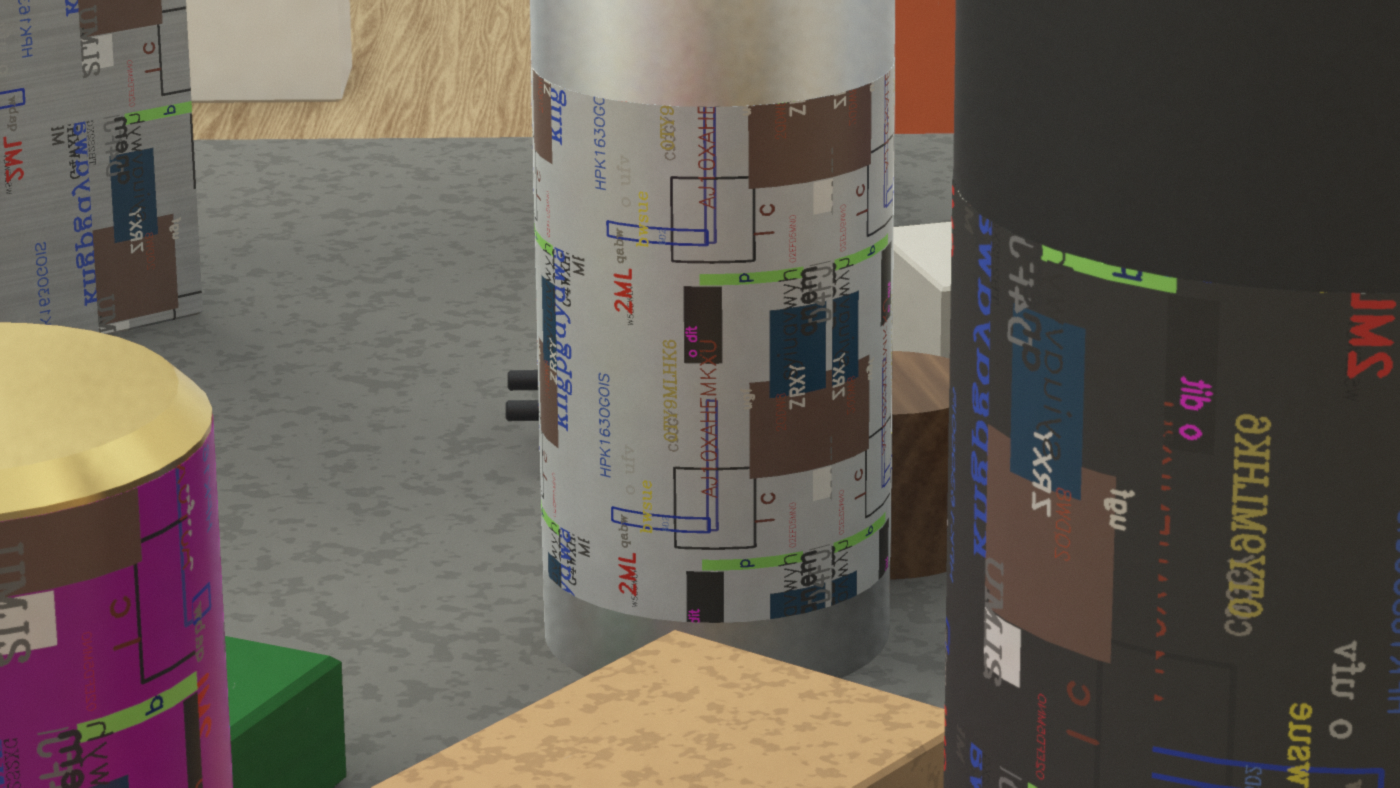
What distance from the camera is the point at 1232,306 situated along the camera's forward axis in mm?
420

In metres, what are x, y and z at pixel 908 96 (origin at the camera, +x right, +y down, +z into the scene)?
(0.194, -0.278, 3.619)

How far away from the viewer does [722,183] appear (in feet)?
2.178

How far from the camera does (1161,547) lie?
1.421 ft

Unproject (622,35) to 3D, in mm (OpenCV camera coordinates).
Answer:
(-13, -61, 659)

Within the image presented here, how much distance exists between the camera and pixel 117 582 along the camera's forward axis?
1.549 feet

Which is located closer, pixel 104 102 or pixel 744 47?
pixel 744 47

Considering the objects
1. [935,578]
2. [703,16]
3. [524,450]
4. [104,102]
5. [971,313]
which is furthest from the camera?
[104,102]

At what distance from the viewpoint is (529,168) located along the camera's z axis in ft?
3.340

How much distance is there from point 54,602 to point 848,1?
0.788 feet

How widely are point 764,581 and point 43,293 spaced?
25.3cm

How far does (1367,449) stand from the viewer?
423 millimetres

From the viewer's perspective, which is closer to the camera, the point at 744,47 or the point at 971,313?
the point at 971,313

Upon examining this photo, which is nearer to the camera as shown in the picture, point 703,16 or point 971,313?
point 971,313

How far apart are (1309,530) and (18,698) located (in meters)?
0.157

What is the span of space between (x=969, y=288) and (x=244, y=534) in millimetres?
347

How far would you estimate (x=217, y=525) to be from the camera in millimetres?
496

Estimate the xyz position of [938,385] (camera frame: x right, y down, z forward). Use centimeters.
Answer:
(4.6, -0.2, 75.3)

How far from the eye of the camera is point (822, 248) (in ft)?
2.212

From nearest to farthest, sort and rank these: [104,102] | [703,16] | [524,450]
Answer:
[703,16] < [524,450] < [104,102]

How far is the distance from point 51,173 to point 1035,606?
467 mm

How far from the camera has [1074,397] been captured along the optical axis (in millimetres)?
435

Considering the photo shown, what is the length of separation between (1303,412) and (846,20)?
10.01 inches
